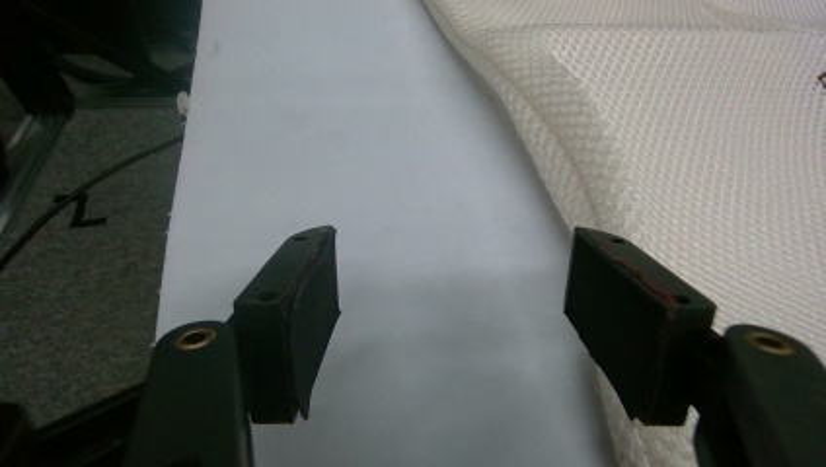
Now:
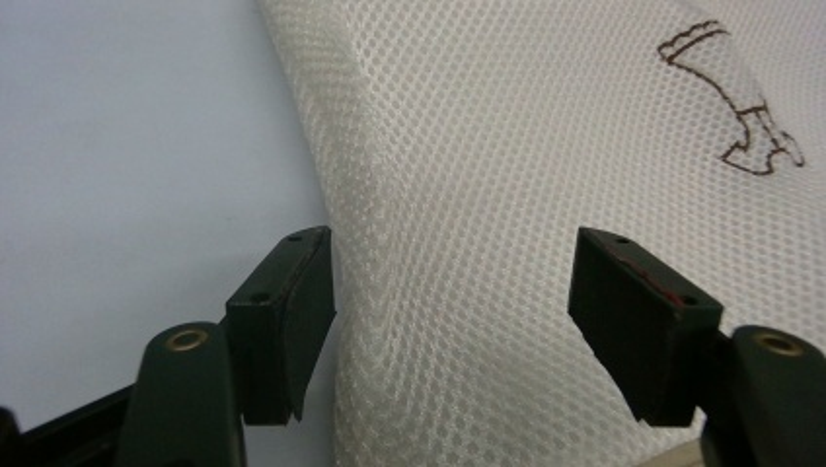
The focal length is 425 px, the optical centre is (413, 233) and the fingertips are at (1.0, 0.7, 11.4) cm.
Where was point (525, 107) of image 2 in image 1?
[705, 124]
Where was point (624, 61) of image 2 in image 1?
[787, 88]
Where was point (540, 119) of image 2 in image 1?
[719, 134]
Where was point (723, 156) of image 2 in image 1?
out of view
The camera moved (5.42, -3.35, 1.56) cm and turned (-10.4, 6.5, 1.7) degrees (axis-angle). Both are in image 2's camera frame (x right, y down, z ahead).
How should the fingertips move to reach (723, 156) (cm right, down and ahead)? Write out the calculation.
Match in image 1: out of view, so can't triangulate
Depth by eye ≈ 18.1 cm
Right of the camera ≈ 13.4 cm
Down from the camera ≈ -3.3 cm
From the fingertips = (right, down, depth) - fingertips = (13.4, -3.3, 18.1) - (1.0, 0.7, 11.4) = (12.4, -4.0, 6.7) cm
Would closing now pinch that exact spot? no
